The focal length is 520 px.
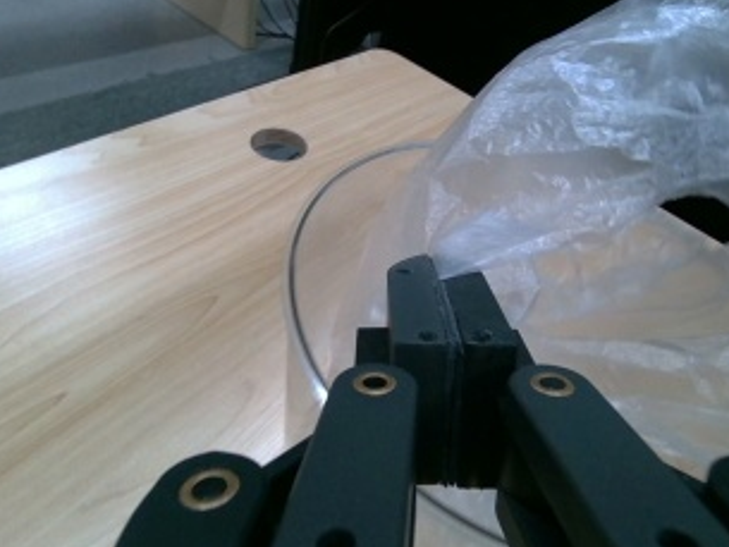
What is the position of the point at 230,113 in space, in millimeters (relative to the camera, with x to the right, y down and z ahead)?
(-121, -146, 476)

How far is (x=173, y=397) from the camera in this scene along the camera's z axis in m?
0.283

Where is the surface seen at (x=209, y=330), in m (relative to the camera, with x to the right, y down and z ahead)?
(-0.093, 0.034, 0.316)

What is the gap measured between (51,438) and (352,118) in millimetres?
371

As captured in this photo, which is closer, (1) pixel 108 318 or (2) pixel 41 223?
(1) pixel 108 318

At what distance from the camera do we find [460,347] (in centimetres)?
8.2

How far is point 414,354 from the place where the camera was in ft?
0.265

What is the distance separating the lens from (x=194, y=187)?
400mm

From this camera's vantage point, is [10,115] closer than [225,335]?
No

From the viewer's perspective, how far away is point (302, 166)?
444mm

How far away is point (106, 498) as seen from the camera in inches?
9.62

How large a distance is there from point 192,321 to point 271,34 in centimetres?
193.0

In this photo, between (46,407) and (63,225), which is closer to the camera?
(46,407)

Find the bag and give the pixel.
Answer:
[689, 163]

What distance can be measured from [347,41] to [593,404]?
5.616ft

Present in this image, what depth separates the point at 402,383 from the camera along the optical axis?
0.071 m

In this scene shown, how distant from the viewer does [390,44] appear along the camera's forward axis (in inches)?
64.36

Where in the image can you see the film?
(515, 204)

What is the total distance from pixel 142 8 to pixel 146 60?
1.338 feet
